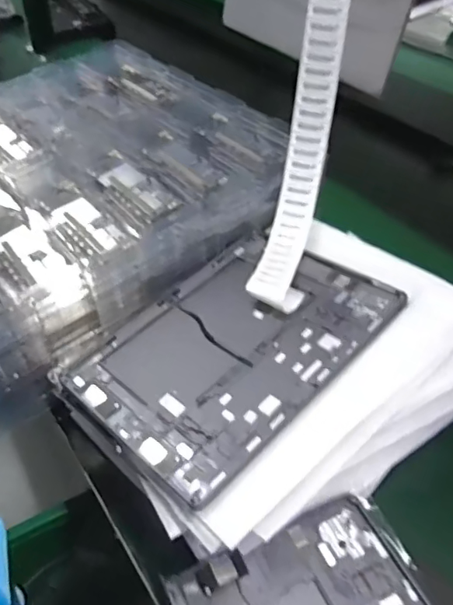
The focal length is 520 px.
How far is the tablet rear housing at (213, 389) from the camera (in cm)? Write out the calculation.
Endpoints: (331, 264), (135, 462)
Physical size: about 23.4 cm
Size in pixels = sqrt((331 - 135)^2 + (462 - 264)^2) = 279 px
Depth = focal length * physical size / size in pixels = 520 * 23.4 / 279 = 43.6 cm
